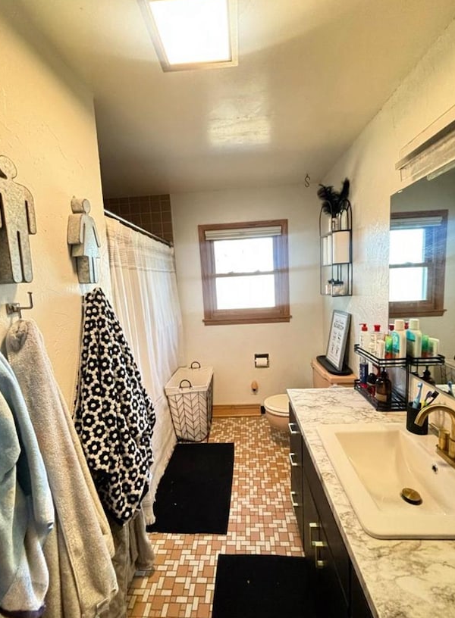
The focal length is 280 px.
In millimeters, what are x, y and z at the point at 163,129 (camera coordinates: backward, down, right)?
(-1675, -1053, -376)

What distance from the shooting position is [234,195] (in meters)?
2.90

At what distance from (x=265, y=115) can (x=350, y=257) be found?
1107 millimetres

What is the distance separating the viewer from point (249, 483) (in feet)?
6.67

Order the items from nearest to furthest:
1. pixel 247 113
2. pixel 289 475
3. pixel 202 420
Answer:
pixel 247 113 → pixel 289 475 → pixel 202 420

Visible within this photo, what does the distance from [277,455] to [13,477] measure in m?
2.07

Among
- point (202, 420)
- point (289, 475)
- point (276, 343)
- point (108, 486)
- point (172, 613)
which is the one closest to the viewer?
point (108, 486)

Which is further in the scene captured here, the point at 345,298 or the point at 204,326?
the point at 204,326

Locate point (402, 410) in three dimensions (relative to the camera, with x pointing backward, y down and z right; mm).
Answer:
(-1369, 501, 858)

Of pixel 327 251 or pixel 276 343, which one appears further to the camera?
pixel 276 343

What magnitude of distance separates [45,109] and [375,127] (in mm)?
1670

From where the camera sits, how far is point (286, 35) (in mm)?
1071

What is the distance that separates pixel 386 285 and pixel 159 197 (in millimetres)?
2343

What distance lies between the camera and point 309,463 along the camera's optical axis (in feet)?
3.88

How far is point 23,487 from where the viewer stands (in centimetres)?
74

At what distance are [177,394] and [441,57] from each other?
8.46ft

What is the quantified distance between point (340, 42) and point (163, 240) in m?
2.04

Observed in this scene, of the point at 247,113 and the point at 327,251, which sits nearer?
the point at 247,113

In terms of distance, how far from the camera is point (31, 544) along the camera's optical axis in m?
0.74

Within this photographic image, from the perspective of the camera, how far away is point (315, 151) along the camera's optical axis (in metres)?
2.09

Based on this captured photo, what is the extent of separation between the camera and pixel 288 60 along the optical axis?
119 centimetres

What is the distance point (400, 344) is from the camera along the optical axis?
1.36 metres

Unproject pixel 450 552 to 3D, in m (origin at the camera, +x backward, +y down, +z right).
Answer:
(-0.66, 0.58, 0.53)
